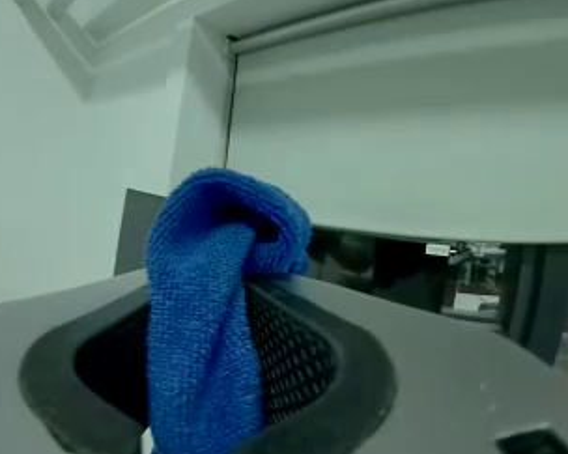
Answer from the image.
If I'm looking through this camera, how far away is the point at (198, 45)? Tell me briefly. The depth is 77.3 centimeters.
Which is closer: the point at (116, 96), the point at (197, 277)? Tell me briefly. The point at (197, 277) is closer to the camera.
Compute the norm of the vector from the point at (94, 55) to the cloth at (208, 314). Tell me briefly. I get 166.1 centimeters.
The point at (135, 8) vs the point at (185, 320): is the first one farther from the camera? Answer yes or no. Yes.
